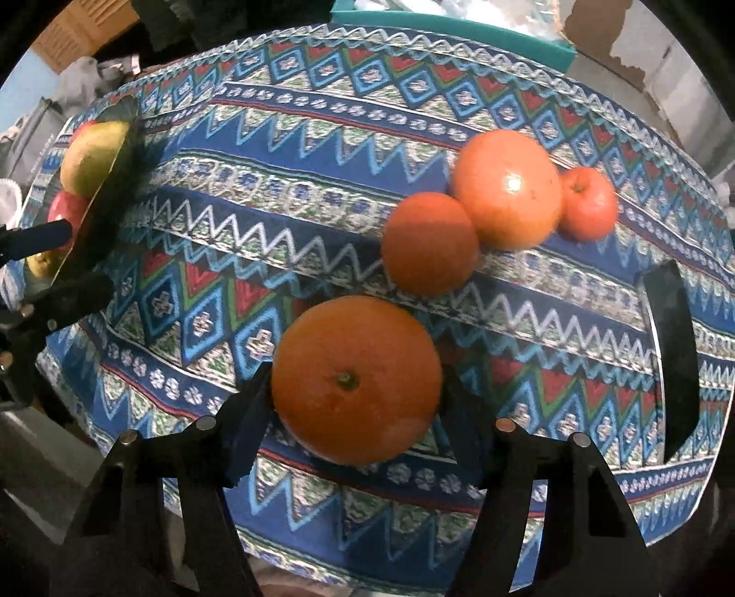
What's the range from the camera to the spot at column 441, row 298? (in centimetres) Leave out the unit. 14.6
What's the range from the camera to the spot at column 487, row 331? (in centimetres) Leave out the unit. 14.0
What's the range from the camera to the spot at column 292, row 429? (in centimetres) Leave out the unit. 8.9
What's the range from the camera to the spot at column 340, row 200? (in centimetres) Leave out the unit. 15.8
What's the range from the camera to the spot at column 151, row 340? (in centimetres) Leave out the unit. 13.5
